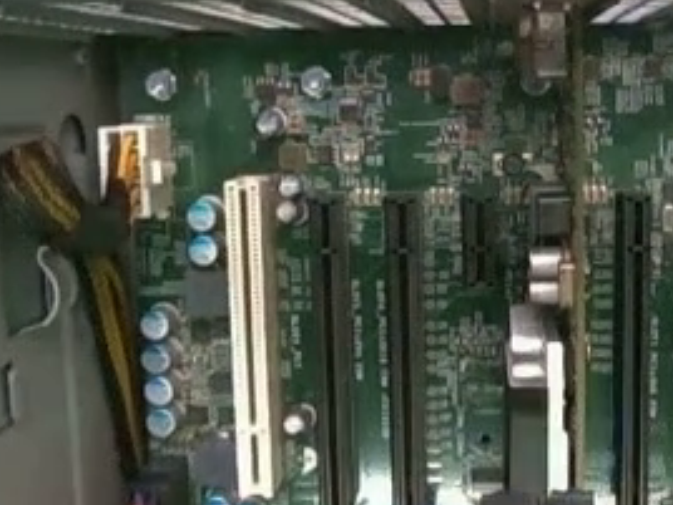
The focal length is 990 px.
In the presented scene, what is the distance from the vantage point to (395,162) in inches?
10.63

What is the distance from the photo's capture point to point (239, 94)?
27.5 centimetres

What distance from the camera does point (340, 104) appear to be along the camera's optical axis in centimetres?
27.0

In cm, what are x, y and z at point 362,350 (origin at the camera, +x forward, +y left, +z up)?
(28.0, -0.8, -2.7)

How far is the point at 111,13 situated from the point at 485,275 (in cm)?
11.8

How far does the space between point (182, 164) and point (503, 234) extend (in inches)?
3.56

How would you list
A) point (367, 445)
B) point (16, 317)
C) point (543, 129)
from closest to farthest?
point (16, 317), point (543, 129), point (367, 445)

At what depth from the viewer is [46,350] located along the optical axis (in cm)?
25.4

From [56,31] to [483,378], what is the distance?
14.1 centimetres

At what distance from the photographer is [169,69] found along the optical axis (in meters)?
0.277

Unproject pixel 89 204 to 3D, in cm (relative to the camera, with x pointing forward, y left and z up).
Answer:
(22.2, 5.2, 1.0)

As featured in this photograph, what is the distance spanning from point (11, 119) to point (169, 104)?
53 millimetres

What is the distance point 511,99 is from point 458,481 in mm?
109

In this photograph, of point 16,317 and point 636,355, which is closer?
point 16,317

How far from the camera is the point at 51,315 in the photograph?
240mm

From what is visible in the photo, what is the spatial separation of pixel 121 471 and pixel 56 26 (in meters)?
0.134

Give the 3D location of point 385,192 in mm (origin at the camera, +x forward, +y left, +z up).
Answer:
(272, -14, 17)

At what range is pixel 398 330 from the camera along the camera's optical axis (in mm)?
274

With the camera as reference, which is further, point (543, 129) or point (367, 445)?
point (367, 445)

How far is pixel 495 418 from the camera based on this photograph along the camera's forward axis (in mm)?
277

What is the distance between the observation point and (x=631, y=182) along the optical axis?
0.260 m

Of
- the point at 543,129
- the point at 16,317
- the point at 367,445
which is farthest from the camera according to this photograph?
the point at 367,445
